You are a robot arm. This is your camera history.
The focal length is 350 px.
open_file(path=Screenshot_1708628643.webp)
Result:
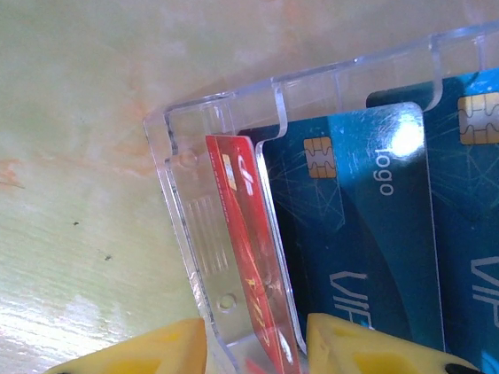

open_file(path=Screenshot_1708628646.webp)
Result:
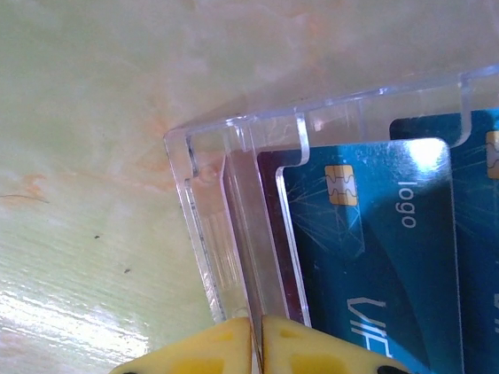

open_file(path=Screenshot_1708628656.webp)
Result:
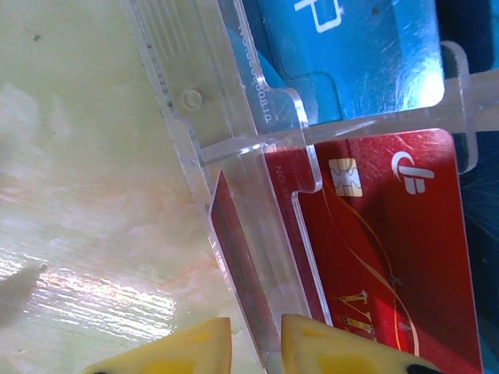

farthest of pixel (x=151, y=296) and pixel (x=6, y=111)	pixel (x=151, y=296)
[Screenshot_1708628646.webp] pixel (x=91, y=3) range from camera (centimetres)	11.2
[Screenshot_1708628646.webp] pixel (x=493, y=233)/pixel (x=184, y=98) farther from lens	pixel (x=184, y=98)
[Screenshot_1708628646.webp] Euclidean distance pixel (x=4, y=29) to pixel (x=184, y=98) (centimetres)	5.8
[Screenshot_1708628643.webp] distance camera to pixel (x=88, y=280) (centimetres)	12.6
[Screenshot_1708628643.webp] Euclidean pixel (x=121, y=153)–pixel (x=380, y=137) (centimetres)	8.8
